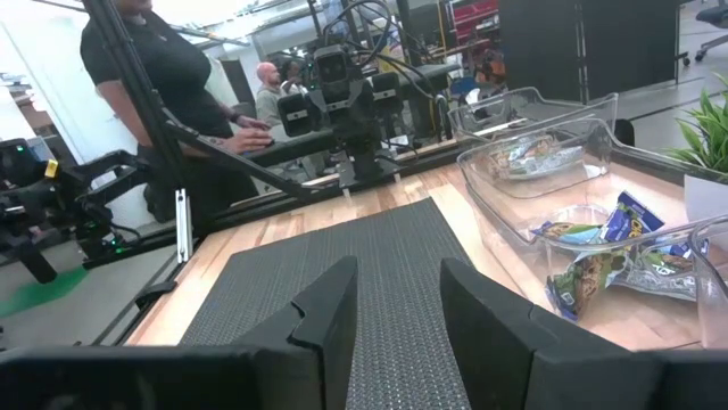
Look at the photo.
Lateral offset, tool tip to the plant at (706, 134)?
0.268 meters to the right
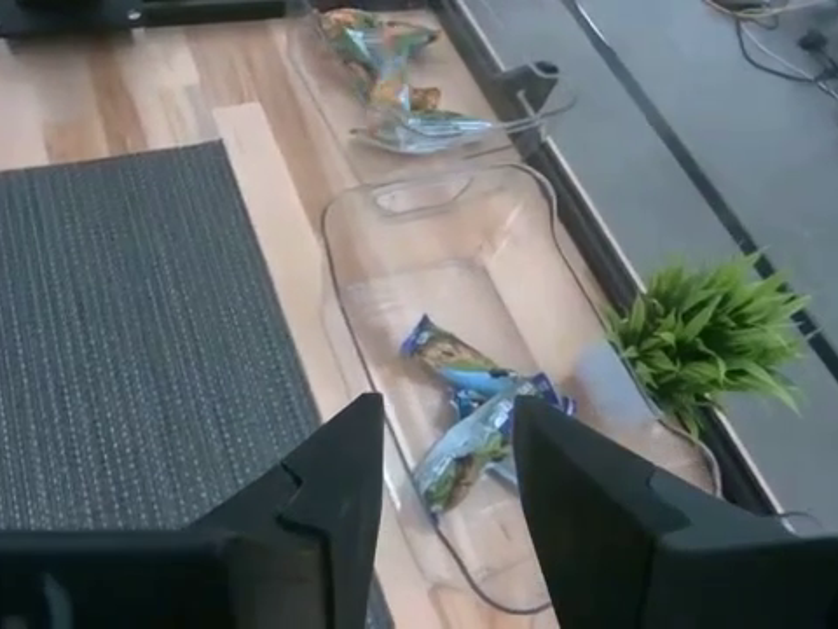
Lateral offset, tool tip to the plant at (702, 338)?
0.174 meters to the right
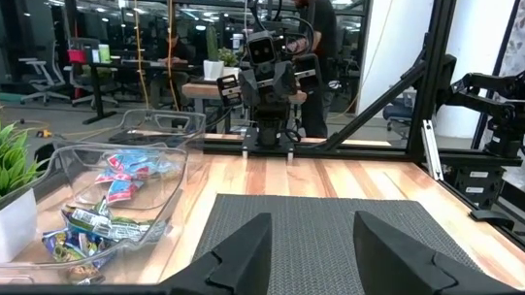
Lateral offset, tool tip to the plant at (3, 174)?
0.311 meters to the left
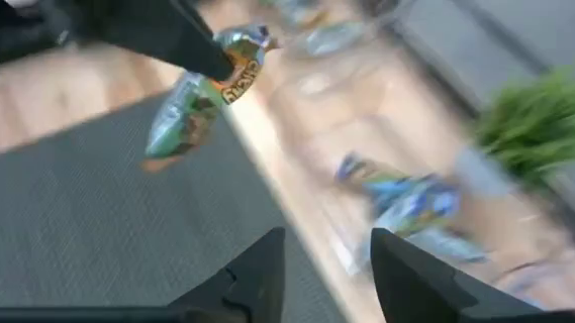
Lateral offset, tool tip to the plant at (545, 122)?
0.201 meters to the right
